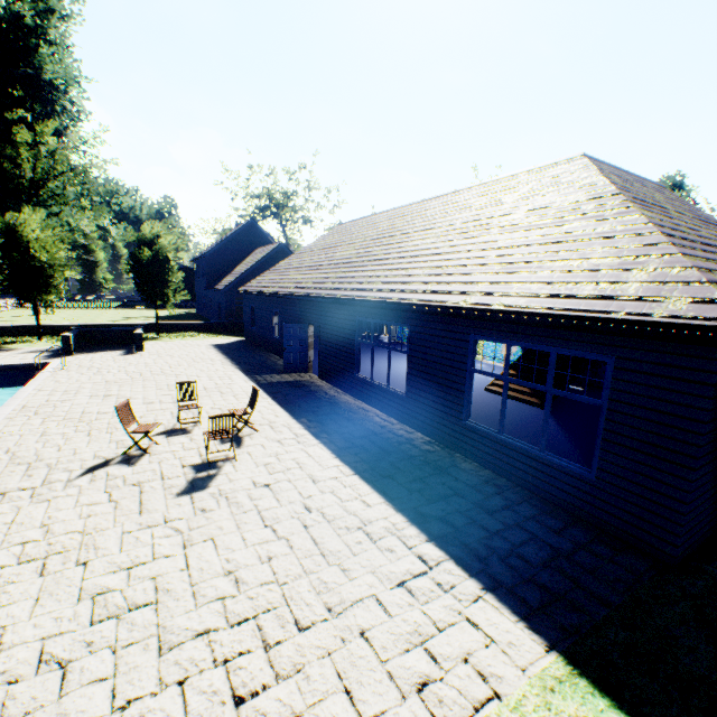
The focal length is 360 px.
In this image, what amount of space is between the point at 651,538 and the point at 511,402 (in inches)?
297

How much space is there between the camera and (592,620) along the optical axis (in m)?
4.24

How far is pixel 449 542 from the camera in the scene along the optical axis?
5480 millimetres

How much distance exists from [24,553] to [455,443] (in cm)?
787

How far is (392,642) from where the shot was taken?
3.90m

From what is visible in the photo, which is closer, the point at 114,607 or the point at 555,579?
the point at 114,607

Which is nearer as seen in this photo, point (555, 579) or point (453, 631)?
point (453, 631)

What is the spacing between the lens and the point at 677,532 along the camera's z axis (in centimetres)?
501

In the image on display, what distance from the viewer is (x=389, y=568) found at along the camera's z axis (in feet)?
16.2

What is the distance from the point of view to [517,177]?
11.9m

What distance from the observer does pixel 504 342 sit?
7195mm

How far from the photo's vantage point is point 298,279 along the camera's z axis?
17.9 m

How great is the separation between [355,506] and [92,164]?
1851 inches

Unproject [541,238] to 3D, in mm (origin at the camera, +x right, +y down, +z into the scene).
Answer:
(4135, -2719, 8094)

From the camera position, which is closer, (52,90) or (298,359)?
(298,359)

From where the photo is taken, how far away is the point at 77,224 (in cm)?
7931

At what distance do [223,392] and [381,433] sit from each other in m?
6.32

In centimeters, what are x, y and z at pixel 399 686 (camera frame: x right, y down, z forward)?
(40, 317, 347)

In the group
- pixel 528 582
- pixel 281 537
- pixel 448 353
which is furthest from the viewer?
pixel 448 353

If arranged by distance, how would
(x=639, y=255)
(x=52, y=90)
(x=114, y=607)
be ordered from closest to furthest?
1. (x=114, y=607)
2. (x=639, y=255)
3. (x=52, y=90)

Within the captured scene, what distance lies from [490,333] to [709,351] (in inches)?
134

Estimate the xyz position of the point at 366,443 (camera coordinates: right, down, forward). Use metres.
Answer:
(0.21, 2.11, 8.95)

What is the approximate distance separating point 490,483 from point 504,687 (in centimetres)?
400
